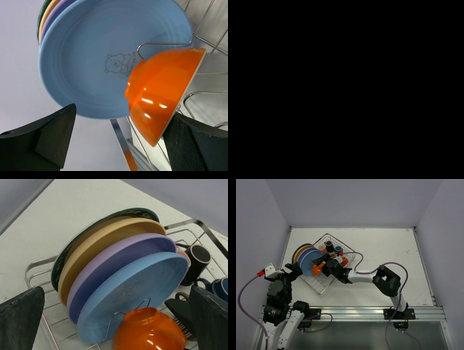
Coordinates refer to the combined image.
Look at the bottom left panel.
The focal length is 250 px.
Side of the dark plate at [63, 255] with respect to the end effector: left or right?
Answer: Left
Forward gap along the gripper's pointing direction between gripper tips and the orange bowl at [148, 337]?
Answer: 7.4 cm
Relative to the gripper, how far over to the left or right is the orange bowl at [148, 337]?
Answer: 3.7 cm right
